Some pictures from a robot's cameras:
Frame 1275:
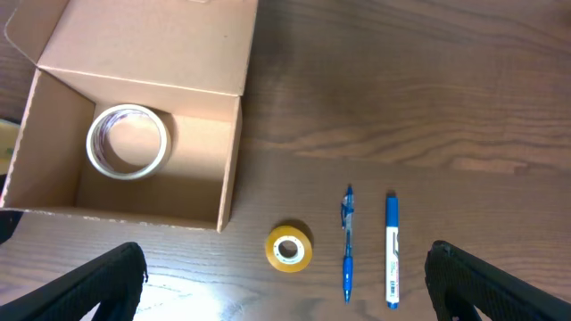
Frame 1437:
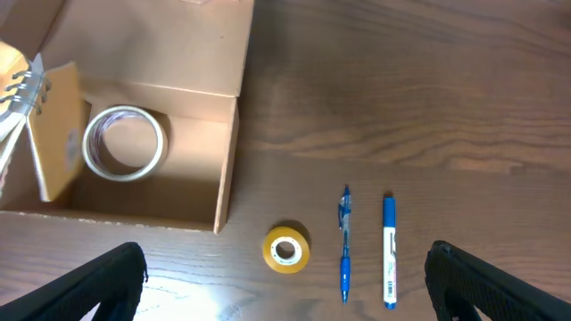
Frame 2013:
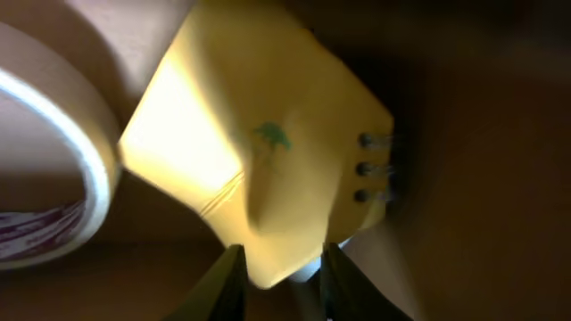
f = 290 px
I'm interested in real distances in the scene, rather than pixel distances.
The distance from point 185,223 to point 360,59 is 12.0 centimetres.
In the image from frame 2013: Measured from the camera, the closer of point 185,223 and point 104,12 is point 104,12.
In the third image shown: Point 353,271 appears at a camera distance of 7.2 centimetres.
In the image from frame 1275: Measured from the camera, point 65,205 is 33.4 centimetres away.
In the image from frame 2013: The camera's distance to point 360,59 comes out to 11.8 centimetres.
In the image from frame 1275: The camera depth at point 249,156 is 37.8 centimetres.
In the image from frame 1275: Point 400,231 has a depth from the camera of 38.7 centimetres.
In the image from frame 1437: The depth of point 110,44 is 28.6 centimetres.
